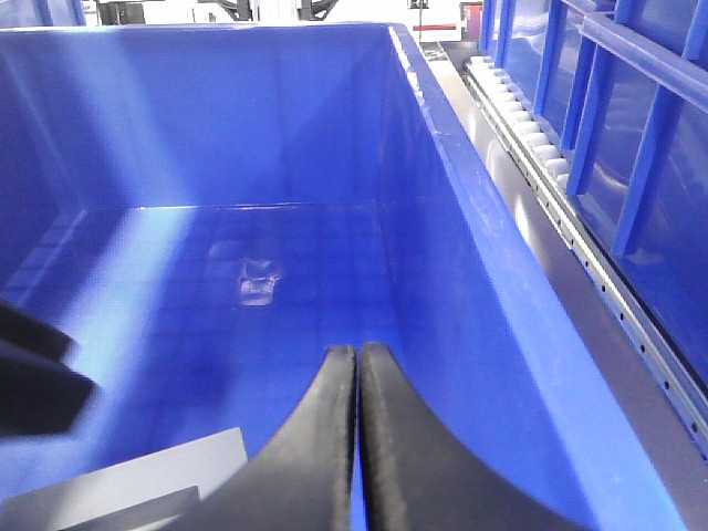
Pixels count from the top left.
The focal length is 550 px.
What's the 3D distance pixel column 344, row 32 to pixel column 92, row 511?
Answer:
38.5 cm.
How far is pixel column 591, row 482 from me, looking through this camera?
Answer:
11.1 cm.
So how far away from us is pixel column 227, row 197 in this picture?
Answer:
53.6 cm.
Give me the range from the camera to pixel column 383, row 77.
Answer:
47.2 cm.
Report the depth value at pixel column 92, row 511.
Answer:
20.0 cm.
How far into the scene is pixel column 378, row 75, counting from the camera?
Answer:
47.3 cm.
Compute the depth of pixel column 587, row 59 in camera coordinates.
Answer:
51.4 cm.
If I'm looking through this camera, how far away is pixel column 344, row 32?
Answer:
45.4 cm.
